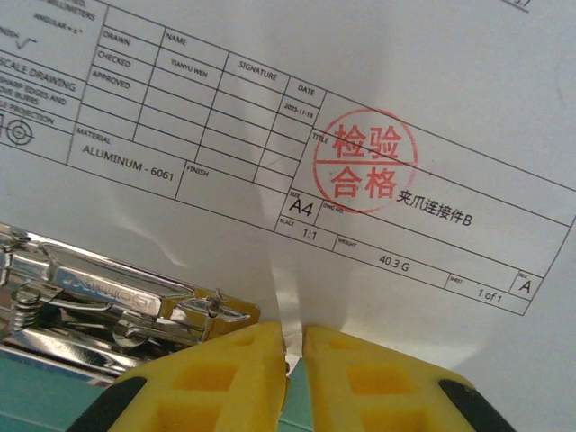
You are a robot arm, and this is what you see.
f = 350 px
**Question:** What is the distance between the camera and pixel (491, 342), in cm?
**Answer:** 8.7 cm, roughly.

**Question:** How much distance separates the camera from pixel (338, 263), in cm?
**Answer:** Around 8.2 cm.

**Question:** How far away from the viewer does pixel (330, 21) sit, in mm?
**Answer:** Roughly 72 mm from the viewpoint.

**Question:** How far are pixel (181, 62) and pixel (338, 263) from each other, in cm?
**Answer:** They're about 5.5 cm apart.

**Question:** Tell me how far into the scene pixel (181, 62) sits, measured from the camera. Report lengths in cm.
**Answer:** It's about 7.2 cm away.

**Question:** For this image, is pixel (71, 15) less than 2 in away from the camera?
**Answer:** Nope

